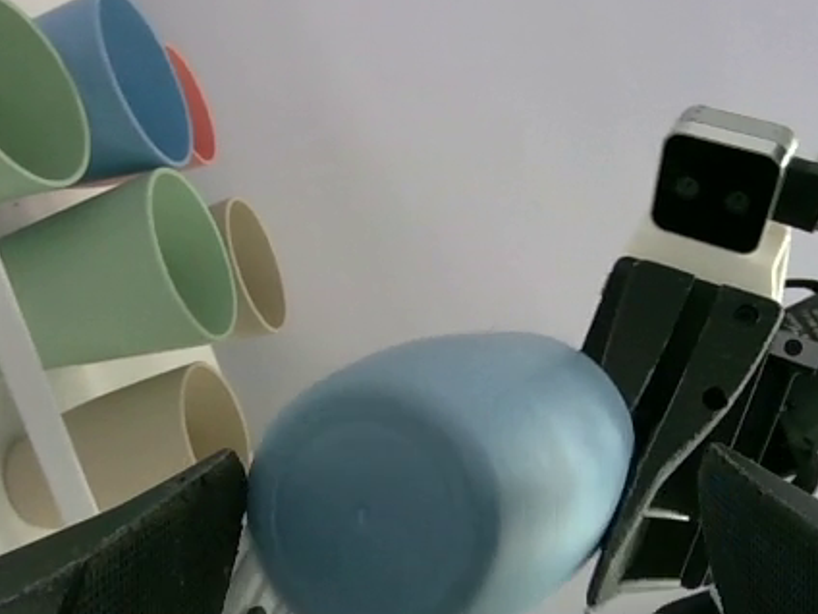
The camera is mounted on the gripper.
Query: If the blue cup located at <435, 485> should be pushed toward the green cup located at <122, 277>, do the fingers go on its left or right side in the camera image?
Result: right
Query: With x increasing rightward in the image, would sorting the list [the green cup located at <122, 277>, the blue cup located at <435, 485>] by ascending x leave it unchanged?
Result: yes
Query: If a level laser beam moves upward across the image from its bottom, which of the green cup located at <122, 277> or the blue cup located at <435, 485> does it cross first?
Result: the blue cup
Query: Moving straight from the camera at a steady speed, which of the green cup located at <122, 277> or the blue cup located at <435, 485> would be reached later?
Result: the green cup
